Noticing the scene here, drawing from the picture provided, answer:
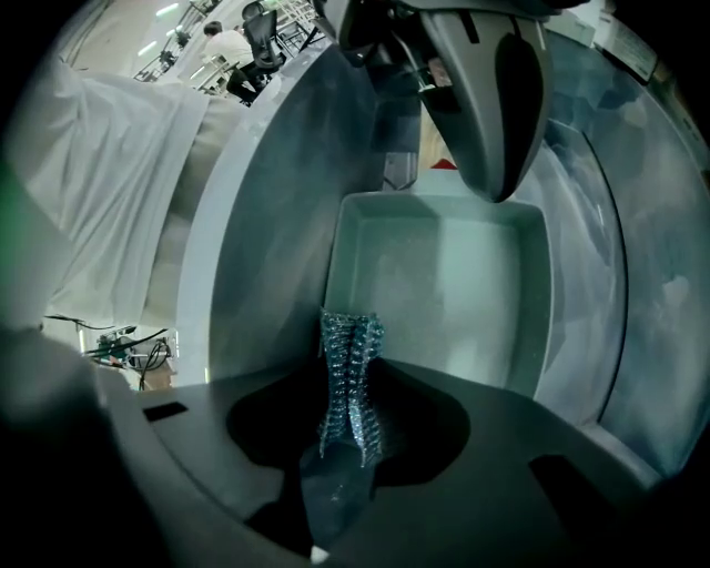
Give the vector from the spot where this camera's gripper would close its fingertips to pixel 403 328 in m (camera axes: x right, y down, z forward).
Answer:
(0.048, -0.011, 0.029)

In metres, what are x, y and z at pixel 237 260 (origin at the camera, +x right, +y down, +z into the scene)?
(-0.048, -0.008, 0.060)

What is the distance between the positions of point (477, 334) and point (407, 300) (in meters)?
0.07

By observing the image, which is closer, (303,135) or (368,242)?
(303,135)

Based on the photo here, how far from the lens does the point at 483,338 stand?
11.3 centimetres

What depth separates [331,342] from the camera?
0.344 ft

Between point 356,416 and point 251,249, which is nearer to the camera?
point 251,249

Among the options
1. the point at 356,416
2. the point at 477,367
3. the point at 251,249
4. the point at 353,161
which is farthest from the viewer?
the point at 353,161

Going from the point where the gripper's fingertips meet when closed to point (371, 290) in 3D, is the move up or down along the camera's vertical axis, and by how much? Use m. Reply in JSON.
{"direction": "up", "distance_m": 0.044}

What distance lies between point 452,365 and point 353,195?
16.2 cm

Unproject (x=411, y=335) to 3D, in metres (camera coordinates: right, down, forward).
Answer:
(0.047, 0.047, 0.133)

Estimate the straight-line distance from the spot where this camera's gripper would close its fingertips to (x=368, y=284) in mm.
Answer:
68

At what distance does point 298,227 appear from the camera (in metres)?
0.09

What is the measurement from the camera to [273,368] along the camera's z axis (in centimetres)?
8.2

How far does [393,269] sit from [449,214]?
0.07m

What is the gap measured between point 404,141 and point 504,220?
0.470ft

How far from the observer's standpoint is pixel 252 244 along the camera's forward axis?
0.07 metres

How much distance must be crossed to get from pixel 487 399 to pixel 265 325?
0.20 m

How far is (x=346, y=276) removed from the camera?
0.14m

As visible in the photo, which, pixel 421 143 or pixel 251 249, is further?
pixel 421 143

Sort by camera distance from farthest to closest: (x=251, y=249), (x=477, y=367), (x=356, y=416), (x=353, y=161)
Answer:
(x=353, y=161)
(x=477, y=367)
(x=356, y=416)
(x=251, y=249)

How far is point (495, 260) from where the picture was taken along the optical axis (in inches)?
4.59

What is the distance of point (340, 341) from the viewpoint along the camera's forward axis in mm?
106

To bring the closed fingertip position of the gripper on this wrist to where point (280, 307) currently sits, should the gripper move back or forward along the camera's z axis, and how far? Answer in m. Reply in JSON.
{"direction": "back", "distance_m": 0.021}

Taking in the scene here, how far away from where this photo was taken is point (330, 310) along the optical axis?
12.4cm

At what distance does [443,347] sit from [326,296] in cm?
10.3

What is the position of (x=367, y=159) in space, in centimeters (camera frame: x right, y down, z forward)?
(1.6, -14.2, 17.3)
